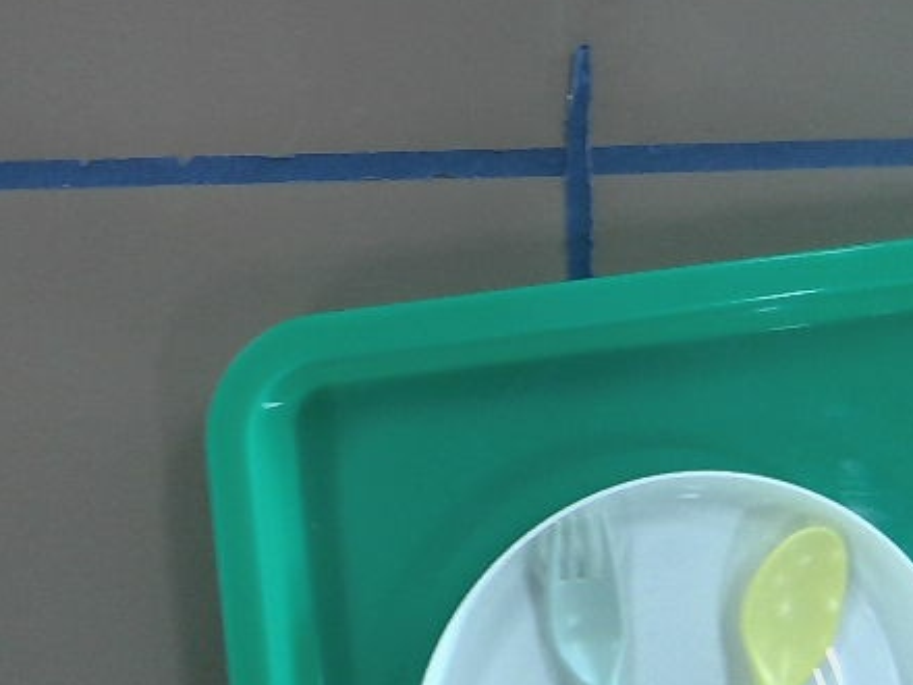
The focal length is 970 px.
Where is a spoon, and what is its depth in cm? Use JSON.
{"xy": [797, 590], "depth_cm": 31.9}
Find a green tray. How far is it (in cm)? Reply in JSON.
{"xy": [397, 441], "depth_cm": 32.4}
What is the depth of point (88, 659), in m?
0.319
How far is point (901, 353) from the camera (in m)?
0.334
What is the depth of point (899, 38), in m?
0.340
